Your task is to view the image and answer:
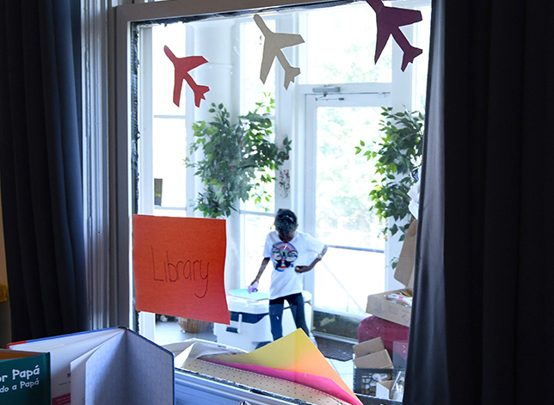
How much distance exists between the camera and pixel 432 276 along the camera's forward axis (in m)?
1.10

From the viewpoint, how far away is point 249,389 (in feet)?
5.05

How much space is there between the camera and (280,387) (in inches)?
59.4

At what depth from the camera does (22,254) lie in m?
1.67

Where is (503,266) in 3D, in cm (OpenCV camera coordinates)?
(29, 8, 99)

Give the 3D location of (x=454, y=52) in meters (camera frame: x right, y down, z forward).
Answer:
(0.24, -0.20, 1.04)

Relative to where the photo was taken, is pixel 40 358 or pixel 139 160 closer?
pixel 40 358

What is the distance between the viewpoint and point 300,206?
1.48 m

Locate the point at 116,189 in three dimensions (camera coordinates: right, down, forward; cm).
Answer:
(-37, -3, 171)

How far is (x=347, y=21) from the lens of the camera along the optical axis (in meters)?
1.37

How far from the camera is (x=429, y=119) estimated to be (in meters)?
1.11

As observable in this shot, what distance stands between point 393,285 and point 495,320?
14.9 inches

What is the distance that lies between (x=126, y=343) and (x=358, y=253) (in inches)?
18.5

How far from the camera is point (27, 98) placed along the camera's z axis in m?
1.64

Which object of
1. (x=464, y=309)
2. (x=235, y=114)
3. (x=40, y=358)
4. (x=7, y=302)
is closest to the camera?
(x=464, y=309)

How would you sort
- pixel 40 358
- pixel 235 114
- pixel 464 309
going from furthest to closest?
pixel 235 114, pixel 40 358, pixel 464 309

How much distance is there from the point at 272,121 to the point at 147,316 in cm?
56

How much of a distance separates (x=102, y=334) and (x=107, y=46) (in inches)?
26.7

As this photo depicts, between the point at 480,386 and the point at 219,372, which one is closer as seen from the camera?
the point at 480,386

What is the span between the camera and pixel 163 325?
169cm

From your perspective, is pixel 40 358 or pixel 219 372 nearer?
pixel 40 358

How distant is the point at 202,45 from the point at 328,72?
329 mm

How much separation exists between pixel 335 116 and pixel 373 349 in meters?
0.44
